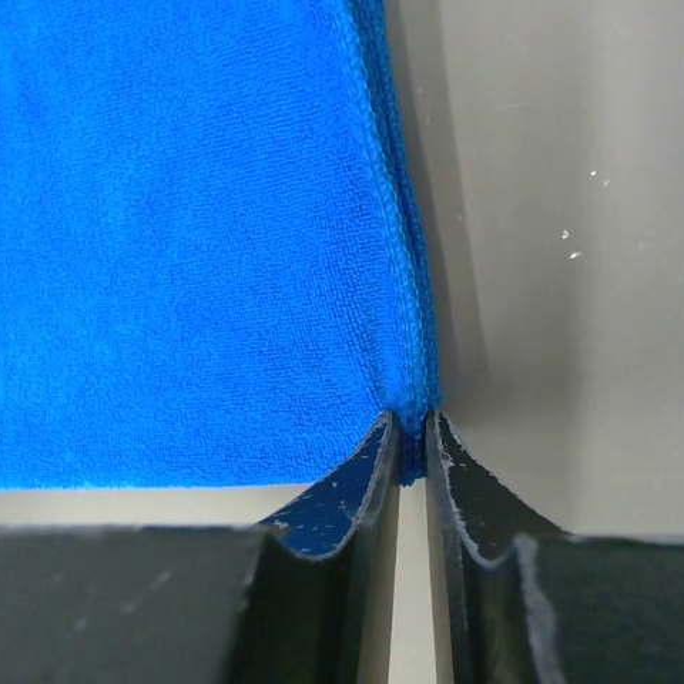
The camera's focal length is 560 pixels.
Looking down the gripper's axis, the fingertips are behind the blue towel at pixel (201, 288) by 1.6 in.
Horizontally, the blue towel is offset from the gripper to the left.
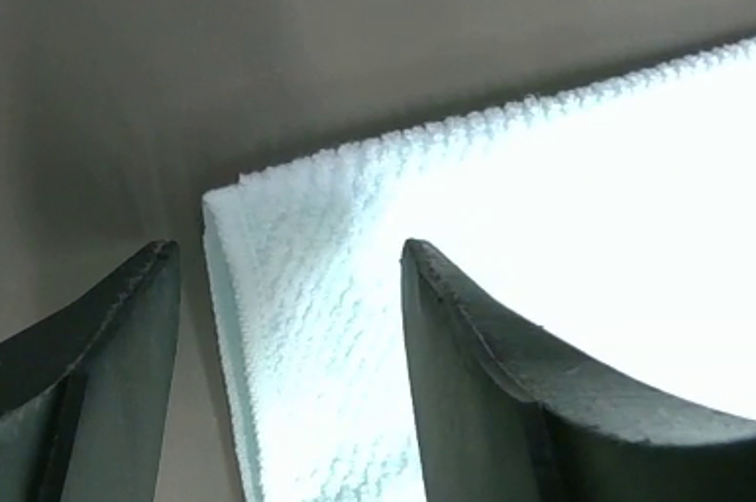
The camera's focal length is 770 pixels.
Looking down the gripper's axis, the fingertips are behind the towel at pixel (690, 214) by 1.8 in.
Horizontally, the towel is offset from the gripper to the right.
